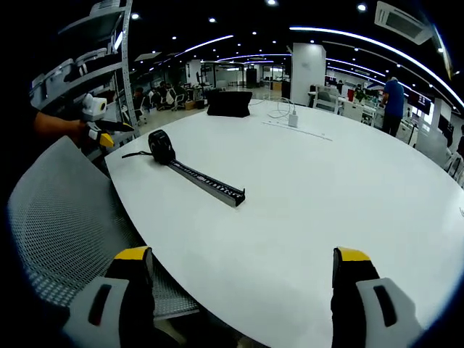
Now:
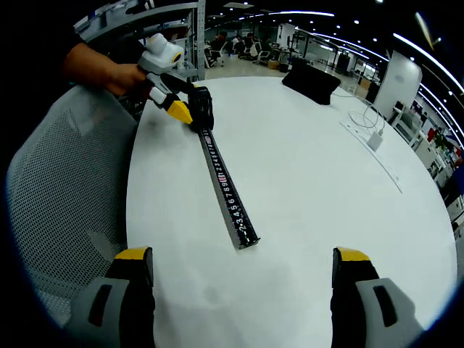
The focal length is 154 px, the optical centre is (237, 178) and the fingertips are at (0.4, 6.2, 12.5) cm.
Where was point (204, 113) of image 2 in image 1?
[167, 148]
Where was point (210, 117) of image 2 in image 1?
[171, 150]
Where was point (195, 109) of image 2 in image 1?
[160, 148]
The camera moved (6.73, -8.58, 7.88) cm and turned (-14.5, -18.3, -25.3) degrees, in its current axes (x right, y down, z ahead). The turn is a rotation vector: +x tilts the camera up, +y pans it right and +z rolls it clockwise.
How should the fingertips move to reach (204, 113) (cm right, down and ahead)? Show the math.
In image 1: (167, 148)
Lens distortion: too large to triangulate
Depth by eye ≈ 27.7 cm
Right of the camera ≈ -6.4 cm
Down from the camera ≈ -12.6 cm
Offset = (right, down, depth) − fingertips = (-6.4, -12.6, 27.7) − (0.4, 6.2, 12.5) = (-6.8, -18.8, 15.2) cm
Would the fingertips close on that exact spot? no
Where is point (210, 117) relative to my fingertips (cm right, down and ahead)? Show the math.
In image 1: (171, 150)
Lens distortion: too large to triangulate
Depth by eye ≈ 28.8 cm
Right of the camera ≈ -5.5 cm
Down from the camera ≈ -12.2 cm
Offset = (right, down, depth) − fingertips = (-5.5, -12.2, 28.8) − (0.4, 6.2, 12.5) = (-5.9, -18.4, 16.3) cm
Would the fingertips close on that exact spot? no
